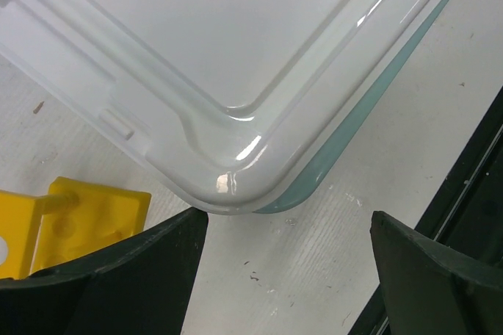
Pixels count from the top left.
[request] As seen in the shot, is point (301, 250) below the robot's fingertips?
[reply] yes
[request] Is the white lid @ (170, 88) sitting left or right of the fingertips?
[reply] left
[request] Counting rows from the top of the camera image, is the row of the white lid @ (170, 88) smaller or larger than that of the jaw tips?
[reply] smaller
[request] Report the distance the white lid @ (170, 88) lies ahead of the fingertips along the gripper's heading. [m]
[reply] 0.029
